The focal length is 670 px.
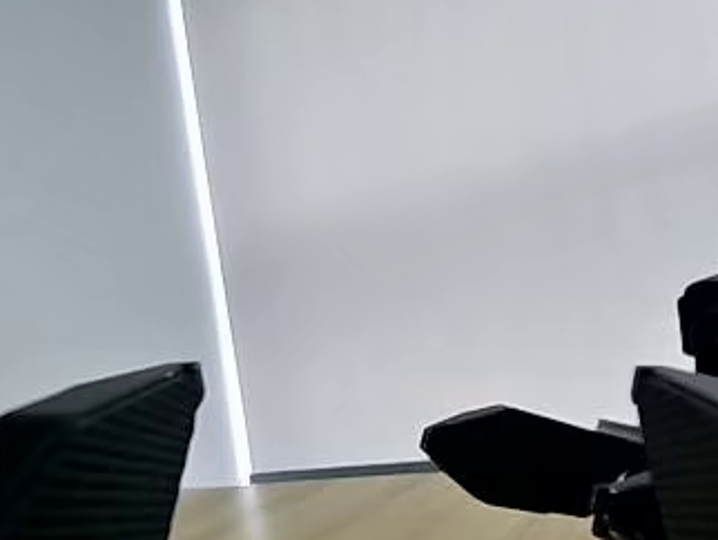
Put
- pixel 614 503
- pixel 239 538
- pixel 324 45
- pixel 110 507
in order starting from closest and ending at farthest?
pixel 110 507, pixel 614 503, pixel 239 538, pixel 324 45

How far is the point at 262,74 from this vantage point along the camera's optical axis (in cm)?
100.2

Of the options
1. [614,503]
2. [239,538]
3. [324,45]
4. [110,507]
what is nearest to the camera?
[110,507]

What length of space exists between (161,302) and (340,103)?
1.214 feet

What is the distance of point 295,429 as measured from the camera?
0.994m

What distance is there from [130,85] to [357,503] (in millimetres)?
642

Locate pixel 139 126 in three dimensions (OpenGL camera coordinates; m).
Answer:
(-0.302, 0.197, -0.968)

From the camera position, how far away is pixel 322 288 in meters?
0.973

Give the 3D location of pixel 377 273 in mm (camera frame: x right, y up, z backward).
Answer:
(27, -5, -936)

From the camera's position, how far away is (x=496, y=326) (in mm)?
866

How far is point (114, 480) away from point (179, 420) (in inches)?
0.67

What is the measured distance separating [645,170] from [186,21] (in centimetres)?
70.5

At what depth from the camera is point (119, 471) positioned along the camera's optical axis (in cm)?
7.6

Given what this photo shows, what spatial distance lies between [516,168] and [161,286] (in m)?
0.508

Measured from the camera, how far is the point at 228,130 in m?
1.030

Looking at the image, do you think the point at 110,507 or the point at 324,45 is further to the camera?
the point at 324,45

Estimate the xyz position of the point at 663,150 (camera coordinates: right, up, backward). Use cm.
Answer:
(35.7, 13.9, -77.5)

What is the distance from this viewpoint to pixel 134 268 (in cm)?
92.7

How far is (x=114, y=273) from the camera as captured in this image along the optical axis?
2.962 feet

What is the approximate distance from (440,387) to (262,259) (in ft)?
1.073

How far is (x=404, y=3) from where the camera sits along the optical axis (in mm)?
910

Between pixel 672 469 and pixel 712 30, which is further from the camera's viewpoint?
pixel 712 30

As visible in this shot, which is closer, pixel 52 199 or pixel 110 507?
pixel 110 507
